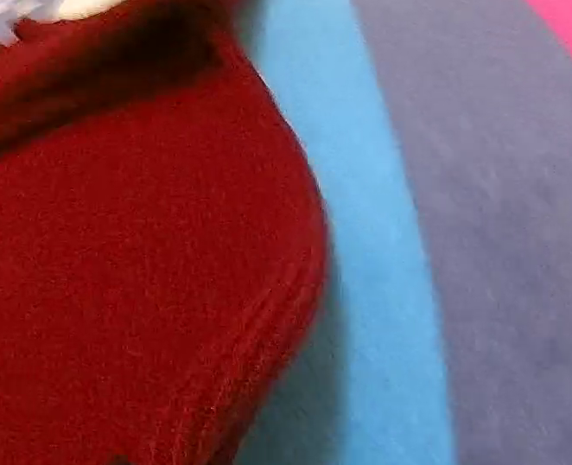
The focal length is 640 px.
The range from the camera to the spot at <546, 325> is 23 centimeters.
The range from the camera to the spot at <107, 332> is 27 centimeters.
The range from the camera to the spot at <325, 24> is 46 centimeters.
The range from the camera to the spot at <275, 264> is 27 centimeters.
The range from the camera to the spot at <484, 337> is 23 centimeters.
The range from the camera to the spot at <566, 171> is 29 centimeters.
